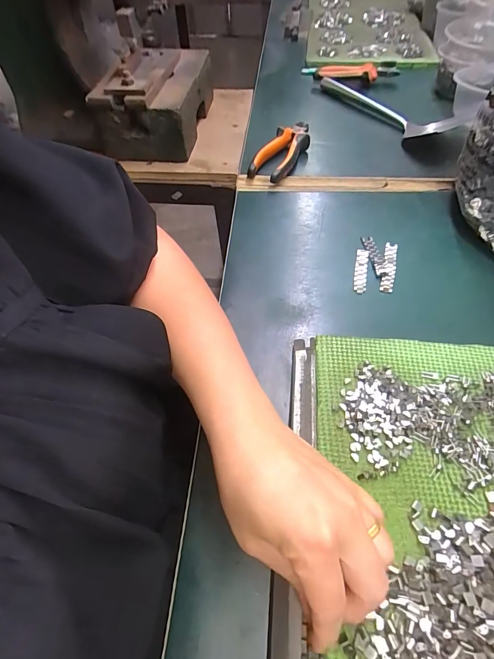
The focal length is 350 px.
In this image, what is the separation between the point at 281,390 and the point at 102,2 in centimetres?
60.7

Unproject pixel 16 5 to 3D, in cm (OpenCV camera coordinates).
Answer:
(-30.5, -43.0, 46.9)

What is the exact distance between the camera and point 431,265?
1.335 feet

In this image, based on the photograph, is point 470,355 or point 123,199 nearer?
point 123,199

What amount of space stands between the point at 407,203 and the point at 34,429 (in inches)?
19.08

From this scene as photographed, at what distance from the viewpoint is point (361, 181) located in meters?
0.498

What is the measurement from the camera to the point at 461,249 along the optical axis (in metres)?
0.420

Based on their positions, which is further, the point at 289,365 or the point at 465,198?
the point at 465,198

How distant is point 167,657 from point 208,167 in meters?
0.564

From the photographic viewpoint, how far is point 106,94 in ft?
1.647

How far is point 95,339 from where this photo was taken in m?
0.213

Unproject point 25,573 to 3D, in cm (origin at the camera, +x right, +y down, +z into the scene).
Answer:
(-9.0, 9.9, 14.4)

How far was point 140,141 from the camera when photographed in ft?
1.804

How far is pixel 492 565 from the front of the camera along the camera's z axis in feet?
0.717

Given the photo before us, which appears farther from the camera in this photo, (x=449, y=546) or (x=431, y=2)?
(x=431, y=2)

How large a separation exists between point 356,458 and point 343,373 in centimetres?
7.3

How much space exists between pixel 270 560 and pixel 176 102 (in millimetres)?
588

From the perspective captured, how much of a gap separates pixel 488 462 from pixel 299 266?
0.251m

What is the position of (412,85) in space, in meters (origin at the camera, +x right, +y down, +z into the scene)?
(0.330, -0.485, 0.705)

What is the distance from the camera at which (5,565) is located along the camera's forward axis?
0.144 metres

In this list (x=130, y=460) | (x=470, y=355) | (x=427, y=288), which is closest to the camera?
(x=130, y=460)

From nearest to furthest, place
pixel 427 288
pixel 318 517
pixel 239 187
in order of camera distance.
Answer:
1. pixel 318 517
2. pixel 427 288
3. pixel 239 187

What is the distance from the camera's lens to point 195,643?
218mm
